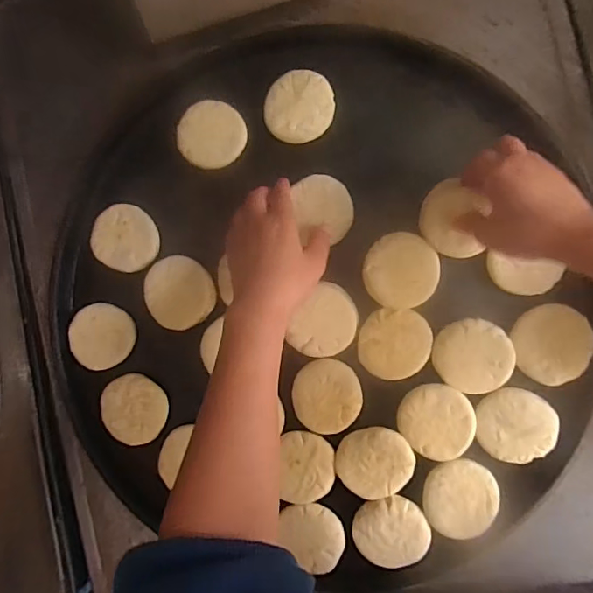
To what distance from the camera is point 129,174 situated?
1.833ft

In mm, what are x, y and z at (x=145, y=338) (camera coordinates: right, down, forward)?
(-159, 44, 534)

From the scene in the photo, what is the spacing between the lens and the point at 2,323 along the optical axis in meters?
0.592

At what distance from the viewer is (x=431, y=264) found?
0.474m

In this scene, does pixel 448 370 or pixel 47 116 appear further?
pixel 47 116

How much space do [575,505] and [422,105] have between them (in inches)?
16.55

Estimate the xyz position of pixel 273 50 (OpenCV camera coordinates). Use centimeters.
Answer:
(-2.4, -25.5, 51.9)

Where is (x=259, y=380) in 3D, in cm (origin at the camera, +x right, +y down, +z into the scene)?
(-2.8, 6.3, 38.3)

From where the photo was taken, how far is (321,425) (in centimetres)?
49.9

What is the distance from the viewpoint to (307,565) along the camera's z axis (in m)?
0.489

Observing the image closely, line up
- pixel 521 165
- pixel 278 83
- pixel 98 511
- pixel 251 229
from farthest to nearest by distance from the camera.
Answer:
pixel 98 511 → pixel 278 83 → pixel 251 229 → pixel 521 165

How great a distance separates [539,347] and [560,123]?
0.225 meters

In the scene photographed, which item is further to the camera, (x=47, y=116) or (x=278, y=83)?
(x=47, y=116)

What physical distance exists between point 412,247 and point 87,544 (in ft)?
1.582

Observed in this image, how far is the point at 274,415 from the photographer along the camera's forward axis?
1.254ft

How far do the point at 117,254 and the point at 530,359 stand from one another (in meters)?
0.417

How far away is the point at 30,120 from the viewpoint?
585 mm

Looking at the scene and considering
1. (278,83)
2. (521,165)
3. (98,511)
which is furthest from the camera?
(98,511)

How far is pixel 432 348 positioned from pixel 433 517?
0.513ft

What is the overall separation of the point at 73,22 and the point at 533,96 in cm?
50.0

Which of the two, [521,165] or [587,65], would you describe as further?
[587,65]

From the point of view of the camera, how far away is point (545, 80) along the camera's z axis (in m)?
0.506

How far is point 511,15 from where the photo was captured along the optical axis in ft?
1.679
